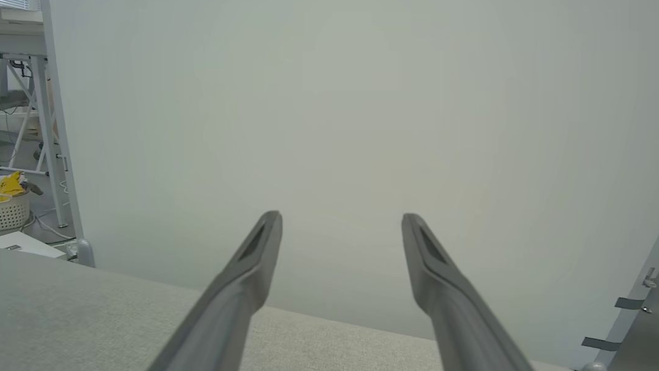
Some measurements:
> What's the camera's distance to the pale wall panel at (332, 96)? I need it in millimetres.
526
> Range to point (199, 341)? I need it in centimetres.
6.2
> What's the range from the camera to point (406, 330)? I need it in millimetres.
606
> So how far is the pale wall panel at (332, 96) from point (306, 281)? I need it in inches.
14.8
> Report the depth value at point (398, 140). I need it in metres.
0.519
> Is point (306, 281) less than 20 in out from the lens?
no
